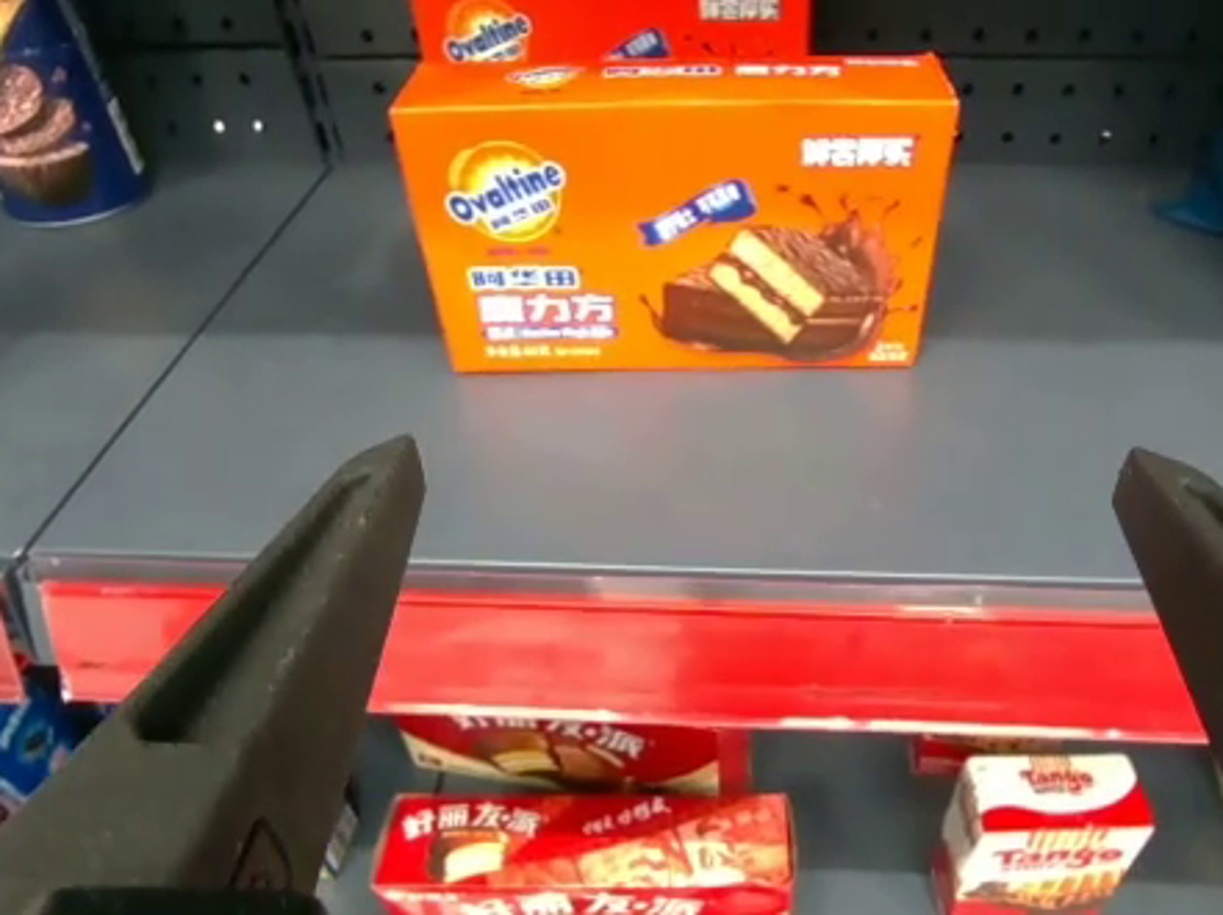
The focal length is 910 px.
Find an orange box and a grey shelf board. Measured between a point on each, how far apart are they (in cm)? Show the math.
Orange box: at (680, 209), depth ≈ 28.5 cm
Grey shelf board: at (927, 472), depth ≈ 28.7 cm
Gap across the image ≈ 11.4 cm
Depth gap = 28.7 - 28.5 = 0.2 cm
Straight-line distance = √(gap across the image² + depth gap²) = √(11.4² + 0.2²) = 11.4 cm
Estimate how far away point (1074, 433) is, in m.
0.30
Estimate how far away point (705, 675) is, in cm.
26.4
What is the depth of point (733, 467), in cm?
29.2
